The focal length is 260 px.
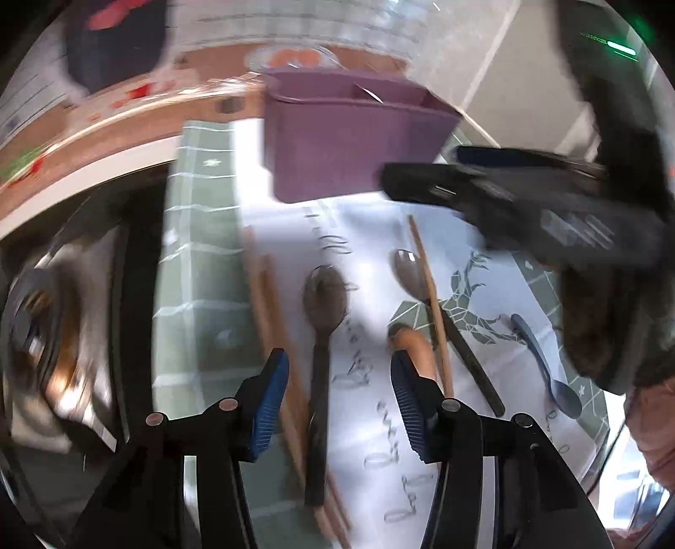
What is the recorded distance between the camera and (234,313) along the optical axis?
157 millimetres

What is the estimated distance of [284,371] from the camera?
11.1 centimetres

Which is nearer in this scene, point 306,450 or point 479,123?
point 306,450

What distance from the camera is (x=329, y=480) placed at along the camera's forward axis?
123 mm

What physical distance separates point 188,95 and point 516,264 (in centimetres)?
44.4

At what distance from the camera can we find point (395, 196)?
0.110 meters

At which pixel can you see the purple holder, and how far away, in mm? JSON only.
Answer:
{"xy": [349, 143], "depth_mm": 177}

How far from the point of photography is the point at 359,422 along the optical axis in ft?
0.480

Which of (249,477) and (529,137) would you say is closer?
(249,477)

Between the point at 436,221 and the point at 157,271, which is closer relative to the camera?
the point at 157,271

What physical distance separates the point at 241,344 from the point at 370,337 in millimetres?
87

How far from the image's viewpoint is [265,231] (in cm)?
19.8

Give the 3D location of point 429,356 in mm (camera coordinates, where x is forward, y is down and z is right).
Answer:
(167, 50, 64)

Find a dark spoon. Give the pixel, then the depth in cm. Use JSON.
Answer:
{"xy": [322, 320], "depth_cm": 17.5}

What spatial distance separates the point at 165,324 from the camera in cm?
13.3

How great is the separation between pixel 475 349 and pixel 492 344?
2.2 cm

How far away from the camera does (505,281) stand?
237mm

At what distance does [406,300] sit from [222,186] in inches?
7.45

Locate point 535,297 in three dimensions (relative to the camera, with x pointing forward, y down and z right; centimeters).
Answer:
(23.7, 1.5, 22.8)
